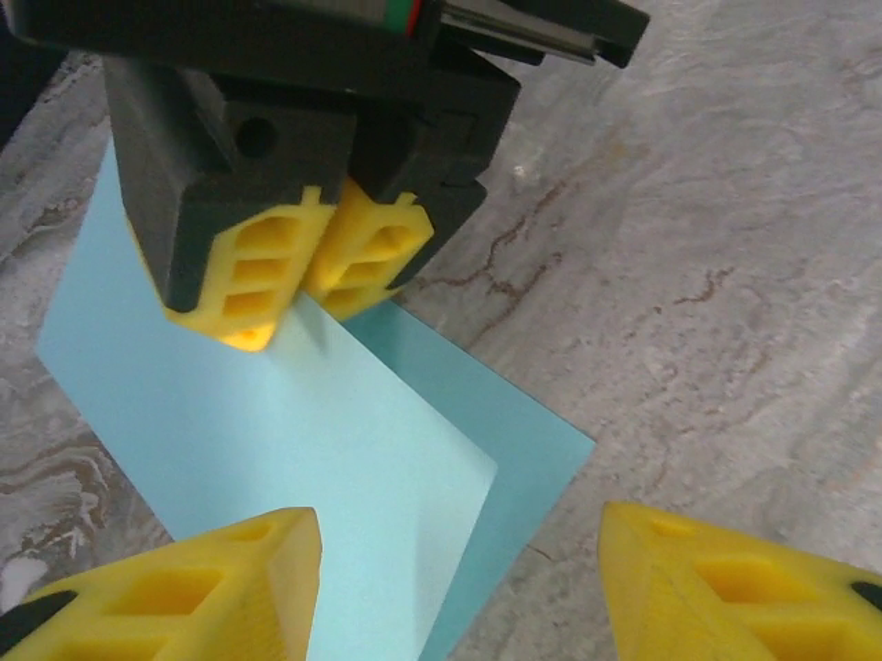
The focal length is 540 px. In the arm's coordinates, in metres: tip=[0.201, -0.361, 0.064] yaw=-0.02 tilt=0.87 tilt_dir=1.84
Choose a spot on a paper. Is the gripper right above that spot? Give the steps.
Paper: at (538, 448)
Going straight down, the gripper lands at: (516, 538)
Gap right in the image ~ 0.007 m
Gap up in the image ~ 0.022 m
Image right, in the arm's axes = (cos(yaw), sin(yaw)) = (cos(-0.02), sin(-0.02)) = (1.000, -0.020)
Image up, in the arm's axes = (-sin(yaw), cos(yaw)) = (0.020, 1.000)
Move = gap right * image right + gap up * image up = 0.007 * (1.000, -0.020) + 0.022 * (0.020, 1.000) = (0.007, 0.022) m
New position = tip + move = (0.201, -0.361) + (0.007, 0.022) = (0.208, -0.339) m
Length of the move = sqrt(0.007**2 + 0.022**2) = 0.023 m
Lined up (within 0.02 m)? 0.023 >= 0.02, so no
